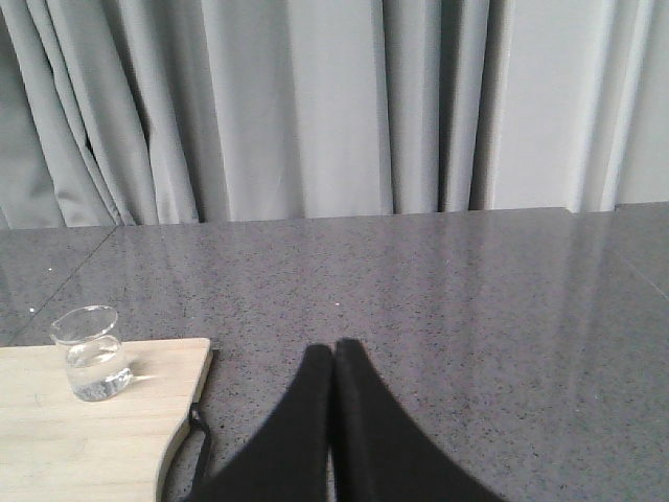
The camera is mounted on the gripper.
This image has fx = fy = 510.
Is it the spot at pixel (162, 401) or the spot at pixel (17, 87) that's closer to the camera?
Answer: the spot at pixel (162, 401)
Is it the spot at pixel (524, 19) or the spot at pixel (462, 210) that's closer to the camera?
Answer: the spot at pixel (524, 19)
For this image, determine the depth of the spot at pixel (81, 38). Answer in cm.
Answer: 65.4 cm
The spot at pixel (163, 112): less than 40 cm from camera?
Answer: no
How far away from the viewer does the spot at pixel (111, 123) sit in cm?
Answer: 70.9 cm
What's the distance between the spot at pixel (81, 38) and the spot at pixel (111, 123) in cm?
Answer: 11.2 cm
